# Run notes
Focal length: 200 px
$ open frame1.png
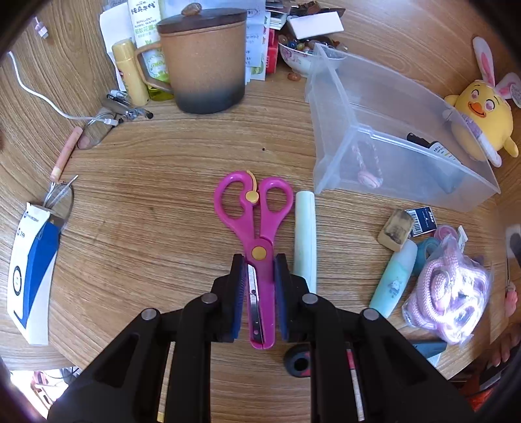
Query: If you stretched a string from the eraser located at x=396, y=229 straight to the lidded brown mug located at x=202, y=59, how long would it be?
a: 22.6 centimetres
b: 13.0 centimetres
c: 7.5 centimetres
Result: a
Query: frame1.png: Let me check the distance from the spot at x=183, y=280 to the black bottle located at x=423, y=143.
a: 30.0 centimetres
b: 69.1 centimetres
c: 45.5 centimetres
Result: a
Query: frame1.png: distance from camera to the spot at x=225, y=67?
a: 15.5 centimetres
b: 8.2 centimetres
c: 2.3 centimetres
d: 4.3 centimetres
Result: a
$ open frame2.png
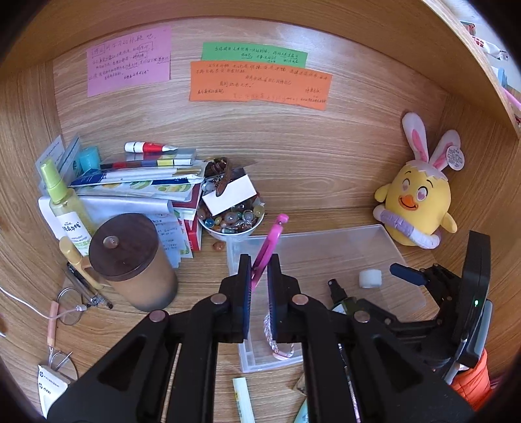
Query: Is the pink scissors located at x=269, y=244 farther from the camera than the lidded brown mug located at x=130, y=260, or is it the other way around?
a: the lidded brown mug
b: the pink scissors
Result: a
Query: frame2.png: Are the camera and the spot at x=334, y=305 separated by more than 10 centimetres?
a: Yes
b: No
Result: a
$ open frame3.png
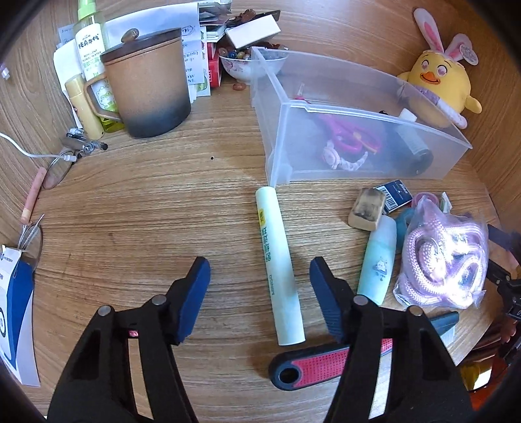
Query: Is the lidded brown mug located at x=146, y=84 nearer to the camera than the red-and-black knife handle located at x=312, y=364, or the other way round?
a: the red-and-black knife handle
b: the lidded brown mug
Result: a
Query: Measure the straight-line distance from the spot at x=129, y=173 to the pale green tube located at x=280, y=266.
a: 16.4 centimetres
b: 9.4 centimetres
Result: a
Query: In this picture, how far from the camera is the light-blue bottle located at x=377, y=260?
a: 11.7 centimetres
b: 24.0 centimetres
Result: a
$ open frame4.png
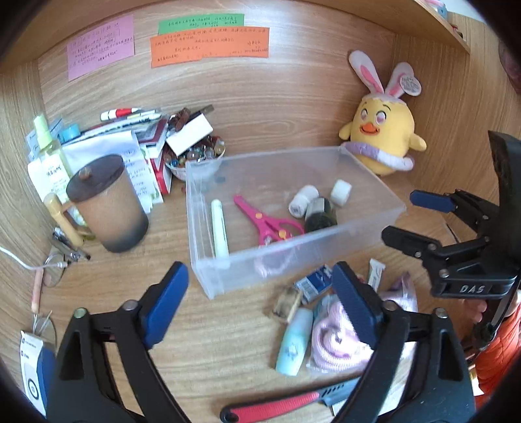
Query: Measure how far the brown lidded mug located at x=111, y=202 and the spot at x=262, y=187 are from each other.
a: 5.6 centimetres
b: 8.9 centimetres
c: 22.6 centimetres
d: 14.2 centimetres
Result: c
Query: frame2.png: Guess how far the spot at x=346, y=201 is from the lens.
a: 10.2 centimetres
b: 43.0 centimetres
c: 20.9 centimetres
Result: b
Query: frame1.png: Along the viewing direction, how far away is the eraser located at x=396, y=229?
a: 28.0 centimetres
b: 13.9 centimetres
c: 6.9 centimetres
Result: b
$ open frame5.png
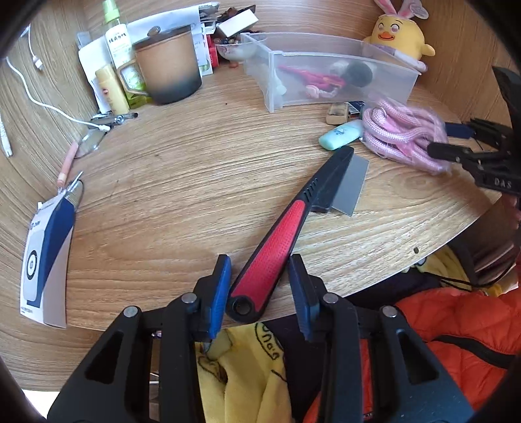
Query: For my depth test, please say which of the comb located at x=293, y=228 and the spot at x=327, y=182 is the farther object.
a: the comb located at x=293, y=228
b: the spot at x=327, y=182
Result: b
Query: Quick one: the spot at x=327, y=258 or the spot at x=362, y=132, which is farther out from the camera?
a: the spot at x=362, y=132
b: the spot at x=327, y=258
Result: a
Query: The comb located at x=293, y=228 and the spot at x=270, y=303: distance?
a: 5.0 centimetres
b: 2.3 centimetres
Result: a
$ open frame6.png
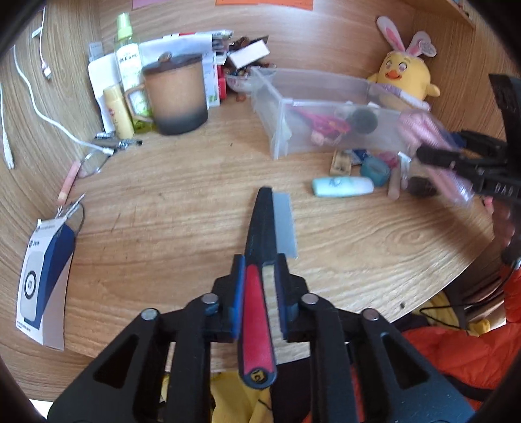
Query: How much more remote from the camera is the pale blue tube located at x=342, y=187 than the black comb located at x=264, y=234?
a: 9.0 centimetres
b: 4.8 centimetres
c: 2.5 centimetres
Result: b
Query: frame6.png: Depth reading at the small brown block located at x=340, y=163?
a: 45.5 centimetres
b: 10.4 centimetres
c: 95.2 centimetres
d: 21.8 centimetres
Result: d
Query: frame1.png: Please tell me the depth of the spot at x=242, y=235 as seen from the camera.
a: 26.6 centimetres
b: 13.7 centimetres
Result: b
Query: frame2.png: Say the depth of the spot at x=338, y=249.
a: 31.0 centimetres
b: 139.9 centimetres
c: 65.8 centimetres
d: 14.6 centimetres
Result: a
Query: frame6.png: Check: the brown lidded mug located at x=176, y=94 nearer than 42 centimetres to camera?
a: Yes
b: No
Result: a
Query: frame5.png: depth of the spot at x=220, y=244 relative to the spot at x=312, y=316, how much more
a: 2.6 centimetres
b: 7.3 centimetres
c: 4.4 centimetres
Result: b
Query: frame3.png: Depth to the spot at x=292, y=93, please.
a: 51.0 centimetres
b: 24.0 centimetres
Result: b
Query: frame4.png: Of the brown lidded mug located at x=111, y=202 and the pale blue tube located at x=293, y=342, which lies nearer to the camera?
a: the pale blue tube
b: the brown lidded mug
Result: a
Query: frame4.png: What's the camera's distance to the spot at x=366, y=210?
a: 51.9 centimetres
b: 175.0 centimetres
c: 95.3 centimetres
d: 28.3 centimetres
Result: d
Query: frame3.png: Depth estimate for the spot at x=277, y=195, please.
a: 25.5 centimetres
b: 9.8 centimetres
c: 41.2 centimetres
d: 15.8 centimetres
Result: d
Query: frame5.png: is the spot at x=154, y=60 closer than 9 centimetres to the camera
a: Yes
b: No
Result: b
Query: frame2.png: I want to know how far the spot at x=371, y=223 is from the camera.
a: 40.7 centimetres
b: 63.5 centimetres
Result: a
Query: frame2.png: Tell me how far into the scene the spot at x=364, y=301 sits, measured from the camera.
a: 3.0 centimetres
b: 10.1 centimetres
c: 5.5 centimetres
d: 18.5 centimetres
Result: d
